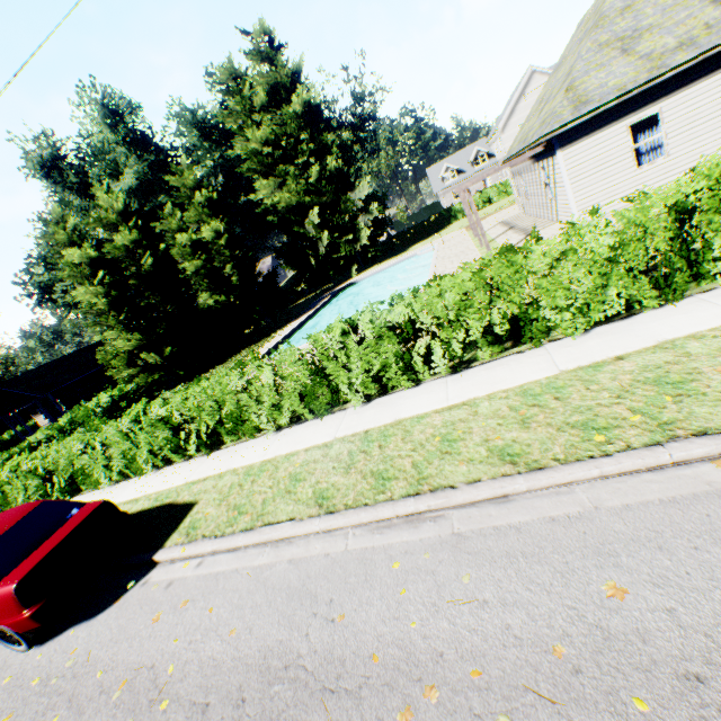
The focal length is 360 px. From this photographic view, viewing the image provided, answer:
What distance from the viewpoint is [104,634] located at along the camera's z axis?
16.2 feet

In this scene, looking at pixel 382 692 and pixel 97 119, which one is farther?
pixel 97 119

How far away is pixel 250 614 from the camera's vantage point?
13.5ft

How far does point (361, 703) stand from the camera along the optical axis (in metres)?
2.81

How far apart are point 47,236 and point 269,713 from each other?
86.8ft

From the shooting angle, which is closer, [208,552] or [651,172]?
[208,552]

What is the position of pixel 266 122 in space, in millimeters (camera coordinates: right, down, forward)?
(-8953, -22678, 34312)

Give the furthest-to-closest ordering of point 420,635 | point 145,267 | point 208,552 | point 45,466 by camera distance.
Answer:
1. point 145,267
2. point 45,466
3. point 208,552
4. point 420,635

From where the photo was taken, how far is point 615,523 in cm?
317

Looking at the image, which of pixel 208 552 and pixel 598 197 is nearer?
pixel 208 552

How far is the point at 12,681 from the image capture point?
4.94 m

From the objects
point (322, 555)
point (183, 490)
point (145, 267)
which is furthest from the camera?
point (145, 267)

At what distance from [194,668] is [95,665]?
1.81 m

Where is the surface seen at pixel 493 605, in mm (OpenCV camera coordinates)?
(1116, 2048, 3014)

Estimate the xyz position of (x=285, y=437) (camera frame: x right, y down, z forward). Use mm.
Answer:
(-1650, 1700, 7941)

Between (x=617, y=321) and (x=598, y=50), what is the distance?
13174 mm

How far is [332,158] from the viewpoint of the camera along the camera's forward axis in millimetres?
36250

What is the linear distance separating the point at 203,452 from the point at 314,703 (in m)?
7.62

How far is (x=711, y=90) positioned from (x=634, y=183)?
2.95 meters

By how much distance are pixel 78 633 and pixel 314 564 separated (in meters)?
3.95

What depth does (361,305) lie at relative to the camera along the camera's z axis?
110 feet

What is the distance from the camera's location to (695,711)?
203 cm

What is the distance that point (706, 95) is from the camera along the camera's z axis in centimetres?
1137
